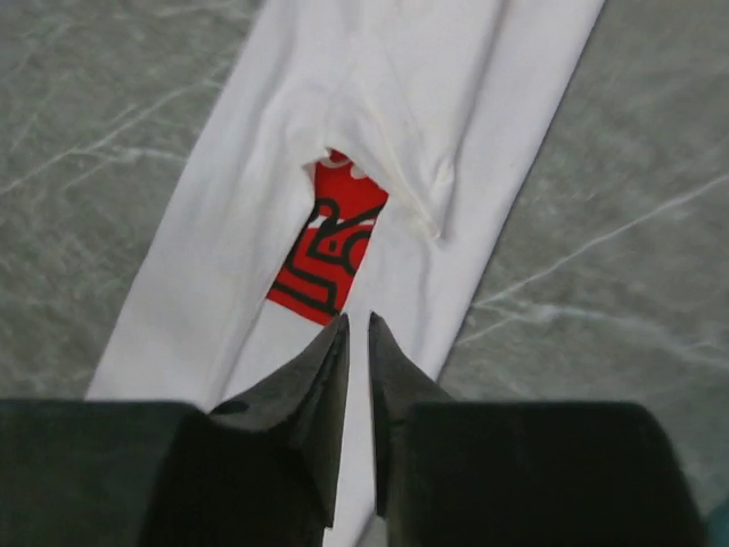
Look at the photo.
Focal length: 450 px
Input: Figure out whether the white fabric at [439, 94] lies left or right of the hand.
A) right B) left
Output: A
Input: Along the approach direction, how far is the white fabric past the fingertips?
A) 5.9 cm B) 12.1 cm C) 24.8 cm D) 2.9 cm
Output: C
